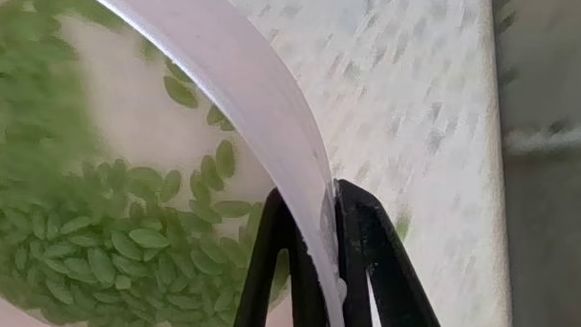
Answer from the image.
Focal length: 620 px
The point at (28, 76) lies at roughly 0.149 m from the camera.
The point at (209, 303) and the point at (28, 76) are 0.073 m apart.
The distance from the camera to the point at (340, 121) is 0.169 m.
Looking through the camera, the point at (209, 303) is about 0.161 m away.
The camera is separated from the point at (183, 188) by 0.158 m.
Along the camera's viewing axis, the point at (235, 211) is 0.158 m out.
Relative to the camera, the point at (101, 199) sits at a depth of 0.159 m.
